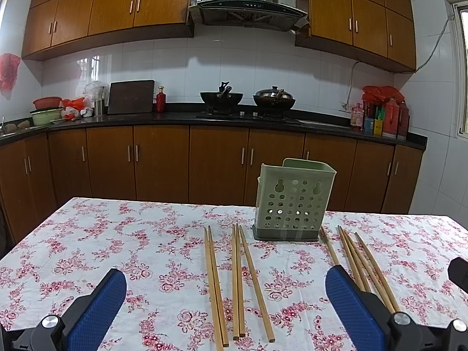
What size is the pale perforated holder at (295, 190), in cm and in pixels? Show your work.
Real span ≈ 15.5 cm
Opposite edges: (289, 240), (299, 159)
Apparent span = √((299 - 289)² + (240 - 159)²) = 82 px
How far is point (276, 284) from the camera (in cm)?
32.8
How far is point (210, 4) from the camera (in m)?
1.253
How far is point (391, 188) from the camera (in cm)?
164.0
